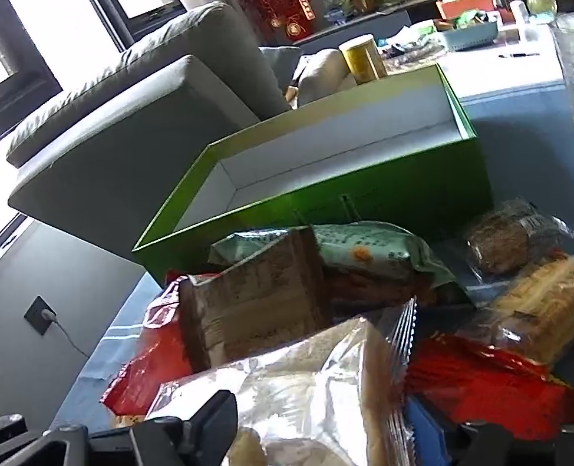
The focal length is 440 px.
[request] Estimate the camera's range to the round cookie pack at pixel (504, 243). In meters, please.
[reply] 0.232 meters
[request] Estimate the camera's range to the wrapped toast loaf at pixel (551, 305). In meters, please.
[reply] 0.166 meters
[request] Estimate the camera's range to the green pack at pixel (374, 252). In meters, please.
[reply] 0.194 meters
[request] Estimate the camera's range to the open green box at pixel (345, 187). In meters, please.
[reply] 0.281 meters
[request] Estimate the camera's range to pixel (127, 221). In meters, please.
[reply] 0.914 meters
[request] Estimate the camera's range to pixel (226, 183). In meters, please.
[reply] 0.520 meters
